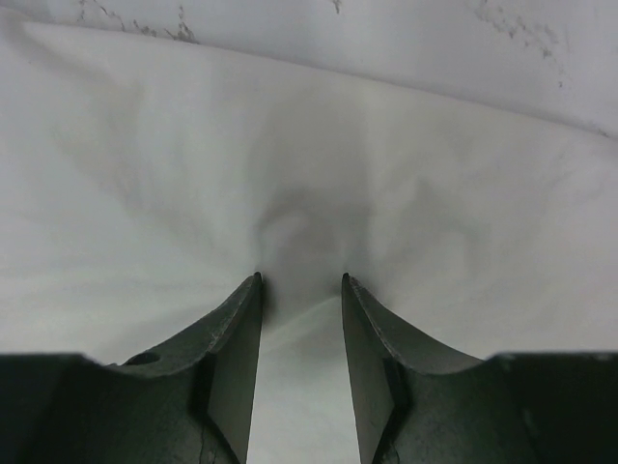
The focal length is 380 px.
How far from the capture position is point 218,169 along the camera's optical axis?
0.140 metres

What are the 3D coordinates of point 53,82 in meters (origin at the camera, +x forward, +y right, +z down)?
(0.136, -0.092, -0.055)

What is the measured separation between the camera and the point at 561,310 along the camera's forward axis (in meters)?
0.155

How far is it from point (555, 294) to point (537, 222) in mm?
32

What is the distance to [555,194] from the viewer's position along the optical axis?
0.473 ft

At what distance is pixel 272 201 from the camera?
0.143 metres

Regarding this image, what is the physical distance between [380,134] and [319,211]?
36mm

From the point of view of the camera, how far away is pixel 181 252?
147mm

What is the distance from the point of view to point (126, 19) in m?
0.132

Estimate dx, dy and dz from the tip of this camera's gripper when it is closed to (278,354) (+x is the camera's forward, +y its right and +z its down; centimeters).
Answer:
(1.1, -1.0, 3.1)

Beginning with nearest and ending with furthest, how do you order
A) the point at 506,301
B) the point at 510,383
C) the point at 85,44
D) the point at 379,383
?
the point at 510,383
the point at 379,383
the point at 85,44
the point at 506,301

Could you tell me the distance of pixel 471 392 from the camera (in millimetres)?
41

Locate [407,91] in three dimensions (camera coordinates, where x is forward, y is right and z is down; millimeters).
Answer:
(136, 36, -51)

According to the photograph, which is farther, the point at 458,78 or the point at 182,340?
the point at 458,78

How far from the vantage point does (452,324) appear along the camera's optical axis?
15.7cm

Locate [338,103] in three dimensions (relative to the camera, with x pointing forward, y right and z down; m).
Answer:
(0.137, 0.011, -0.047)

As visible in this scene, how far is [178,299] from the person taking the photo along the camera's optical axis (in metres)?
0.153

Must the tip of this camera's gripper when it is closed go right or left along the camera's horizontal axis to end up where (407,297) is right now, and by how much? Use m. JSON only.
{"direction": "right", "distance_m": 0.043}

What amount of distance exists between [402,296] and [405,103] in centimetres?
7.4

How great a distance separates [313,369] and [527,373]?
0.138 metres

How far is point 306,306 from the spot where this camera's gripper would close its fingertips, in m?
0.011

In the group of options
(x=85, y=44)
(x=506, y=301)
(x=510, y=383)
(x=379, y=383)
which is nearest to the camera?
(x=510, y=383)

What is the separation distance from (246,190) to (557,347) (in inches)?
5.72

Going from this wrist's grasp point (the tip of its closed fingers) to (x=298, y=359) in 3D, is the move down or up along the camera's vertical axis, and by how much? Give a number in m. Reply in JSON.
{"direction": "down", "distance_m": 0.033}

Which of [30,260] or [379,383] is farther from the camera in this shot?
[30,260]

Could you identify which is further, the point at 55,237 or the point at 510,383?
the point at 55,237

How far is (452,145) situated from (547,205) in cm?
4.5
